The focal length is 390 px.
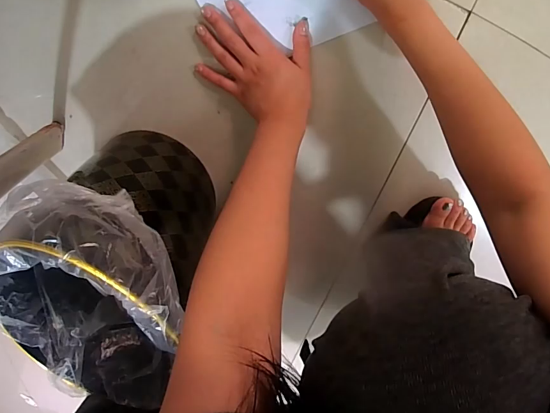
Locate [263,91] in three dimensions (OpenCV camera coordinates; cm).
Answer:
(-1.5, -12.2, 40.7)

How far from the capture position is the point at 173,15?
1.308ft

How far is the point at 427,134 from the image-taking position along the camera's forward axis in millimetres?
456

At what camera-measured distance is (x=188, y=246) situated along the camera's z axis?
1.291 ft

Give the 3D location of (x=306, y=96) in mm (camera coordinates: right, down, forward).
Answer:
(32, -119, 412)

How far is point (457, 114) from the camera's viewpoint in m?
0.309

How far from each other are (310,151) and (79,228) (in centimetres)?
30.5

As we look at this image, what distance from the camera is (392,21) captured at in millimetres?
335

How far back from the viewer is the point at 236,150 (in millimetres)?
498

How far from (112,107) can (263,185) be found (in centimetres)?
27.3

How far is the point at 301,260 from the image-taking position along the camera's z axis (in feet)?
2.027

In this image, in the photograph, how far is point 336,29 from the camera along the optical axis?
1.295 feet

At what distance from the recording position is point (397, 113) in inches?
17.42

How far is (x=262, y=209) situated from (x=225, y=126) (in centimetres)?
19.1

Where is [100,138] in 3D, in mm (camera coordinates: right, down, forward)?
(-247, -90, 502)
